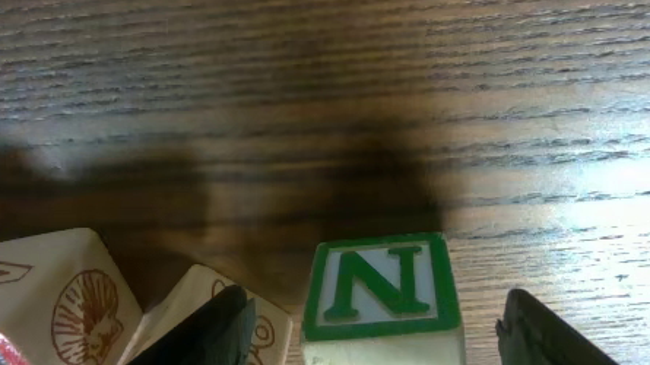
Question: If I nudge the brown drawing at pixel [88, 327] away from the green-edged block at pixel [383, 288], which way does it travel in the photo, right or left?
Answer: left

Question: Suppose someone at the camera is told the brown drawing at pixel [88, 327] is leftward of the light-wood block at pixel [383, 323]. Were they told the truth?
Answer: yes

